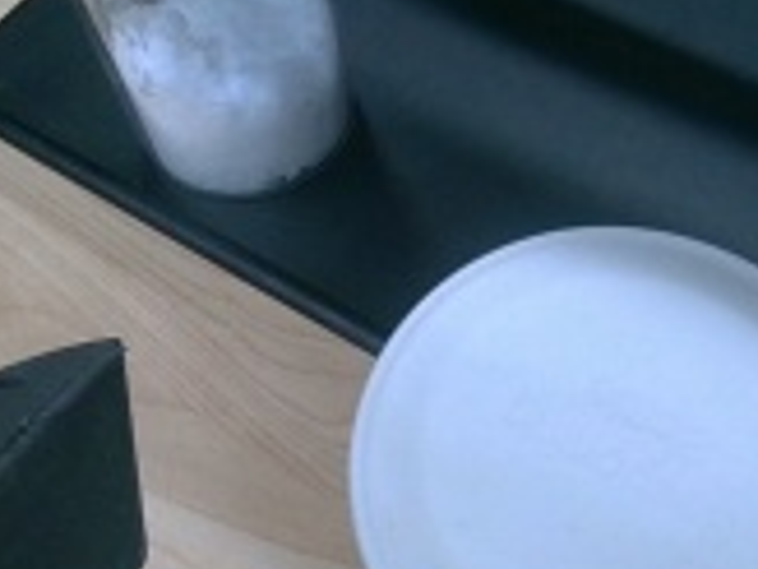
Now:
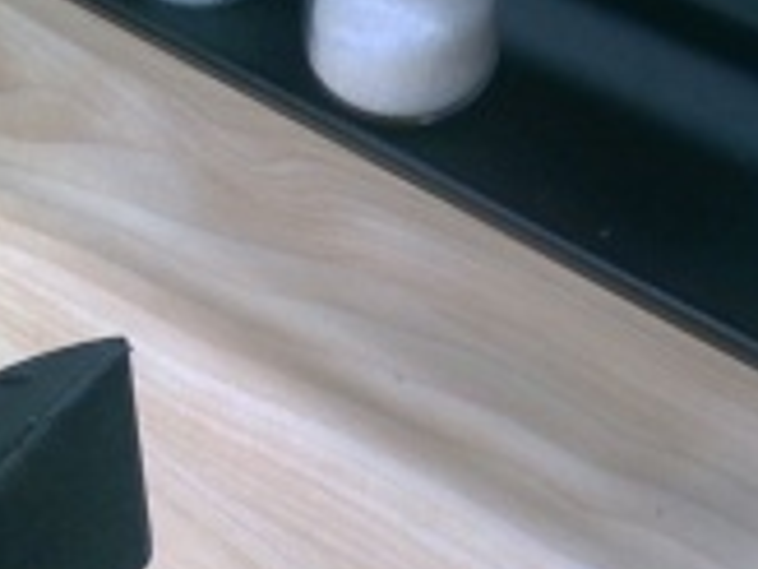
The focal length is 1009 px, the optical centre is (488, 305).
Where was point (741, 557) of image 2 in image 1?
out of view
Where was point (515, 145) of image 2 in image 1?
hidden
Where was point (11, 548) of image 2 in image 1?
on the gripper
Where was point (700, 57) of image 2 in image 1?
out of view
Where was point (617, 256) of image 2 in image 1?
out of view
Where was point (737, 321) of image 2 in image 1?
out of view
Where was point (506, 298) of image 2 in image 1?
out of view
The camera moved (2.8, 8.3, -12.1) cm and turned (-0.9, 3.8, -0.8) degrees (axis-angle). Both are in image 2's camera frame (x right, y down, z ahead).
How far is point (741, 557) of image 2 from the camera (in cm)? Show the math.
In image 1: out of view, so can't triangulate
Depth ≈ 32.9 cm
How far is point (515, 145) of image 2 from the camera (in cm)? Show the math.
In image 1: hidden, so can't triangulate
Depth ≈ 39.2 cm
